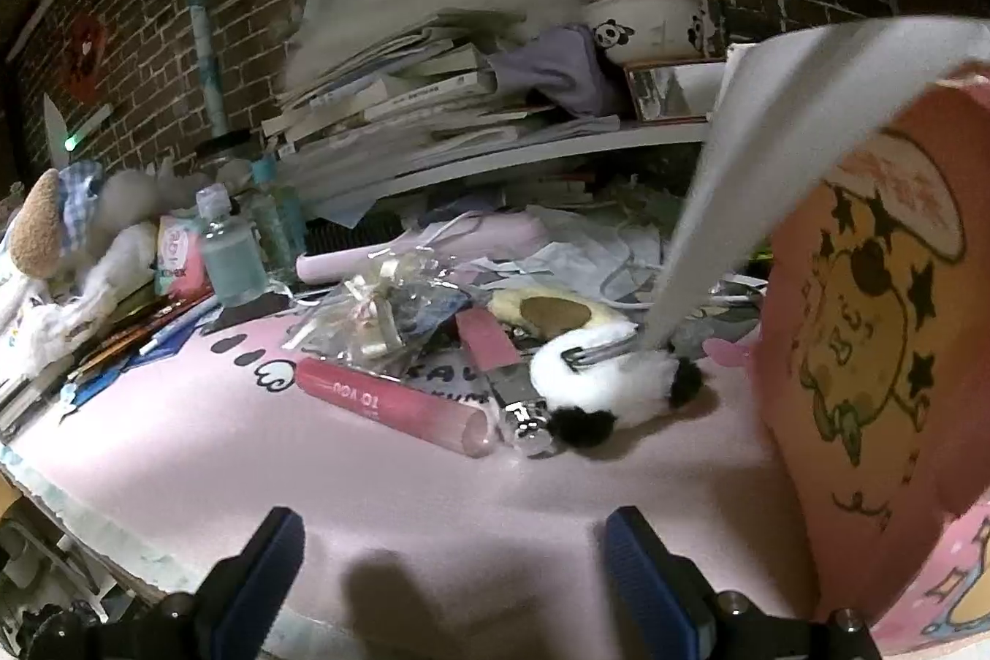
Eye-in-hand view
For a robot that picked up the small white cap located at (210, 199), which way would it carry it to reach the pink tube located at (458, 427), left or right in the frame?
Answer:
right
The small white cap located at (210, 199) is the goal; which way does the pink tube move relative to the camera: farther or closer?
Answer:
farther
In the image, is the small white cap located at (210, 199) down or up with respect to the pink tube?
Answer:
up
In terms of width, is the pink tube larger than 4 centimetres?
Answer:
no
